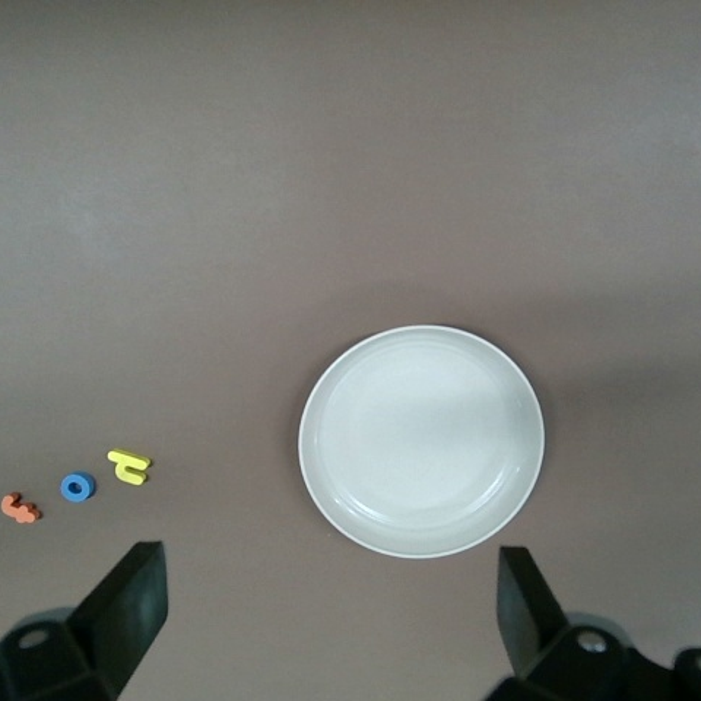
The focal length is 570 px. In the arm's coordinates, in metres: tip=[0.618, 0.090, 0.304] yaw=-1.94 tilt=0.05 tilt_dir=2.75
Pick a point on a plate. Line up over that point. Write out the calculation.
Plate: at (421, 427)
Where the gripper would land: (357, 367)
Gap right in the image ≈ 0.051 m
Gap up in the image ≈ -0.054 m
Image right, in the arm's axes = (cos(yaw), sin(yaw)) = (cos(-1.94), sin(-1.94)) = (-0.361, -0.933)
Image up, in the arm's axes = (-sin(yaw), cos(yaw)) = (0.933, -0.361)
Move = gap right * image right + gap up * image up = 0.051 * (-0.361, -0.933) + (-0.054) * (0.933, -0.361) = (-0.069, -0.028) m
New position = tip + move = (0.618, 0.090) + (-0.069, -0.028) = (0.549, 0.062) m
Length of the move = sqrt((-0.069)^2 + (-0.028)^2) = 0.074 m
Already lined up (within 0.02 m)? 0.074 >= 0.02, so no
